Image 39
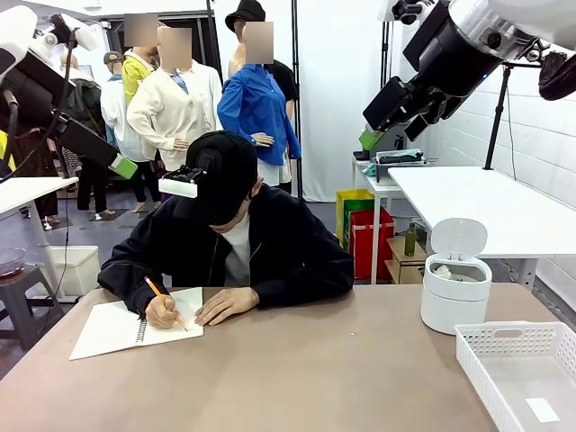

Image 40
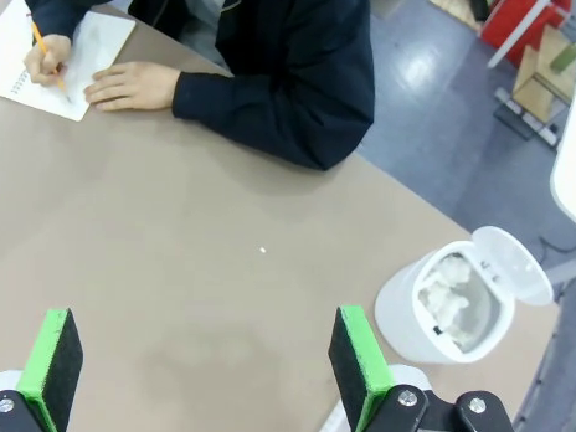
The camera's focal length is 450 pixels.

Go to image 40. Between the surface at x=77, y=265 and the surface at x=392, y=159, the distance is 54 in.
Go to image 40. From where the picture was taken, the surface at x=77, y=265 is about 23 in away.
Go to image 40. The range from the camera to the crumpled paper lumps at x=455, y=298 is 22 in.
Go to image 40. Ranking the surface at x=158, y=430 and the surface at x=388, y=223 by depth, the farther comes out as the surface at x=388, y=223.
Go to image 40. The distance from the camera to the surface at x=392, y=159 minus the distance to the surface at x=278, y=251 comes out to 43 in.
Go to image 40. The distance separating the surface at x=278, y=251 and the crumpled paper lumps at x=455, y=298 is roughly 10 in.
